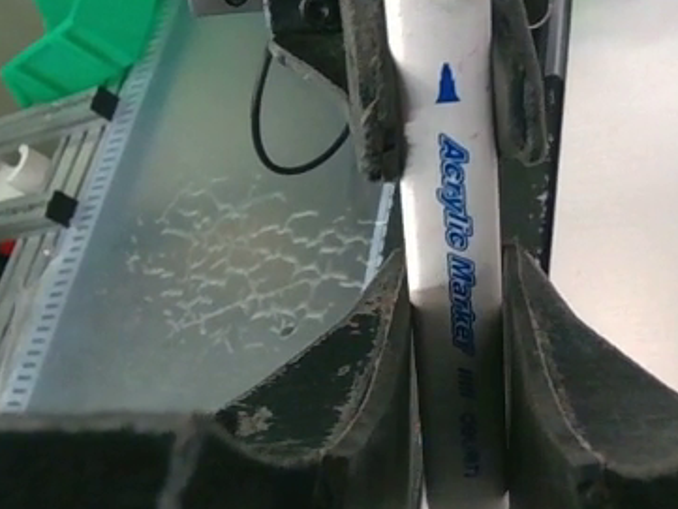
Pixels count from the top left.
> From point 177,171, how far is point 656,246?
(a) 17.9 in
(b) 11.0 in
a
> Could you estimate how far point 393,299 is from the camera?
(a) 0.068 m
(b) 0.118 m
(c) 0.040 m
b
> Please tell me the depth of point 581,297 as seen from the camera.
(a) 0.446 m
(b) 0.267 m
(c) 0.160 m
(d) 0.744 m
a
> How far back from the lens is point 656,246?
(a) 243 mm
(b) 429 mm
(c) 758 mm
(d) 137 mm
b
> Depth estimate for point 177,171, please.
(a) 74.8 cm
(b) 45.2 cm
a
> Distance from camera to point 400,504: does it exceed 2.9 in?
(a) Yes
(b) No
a
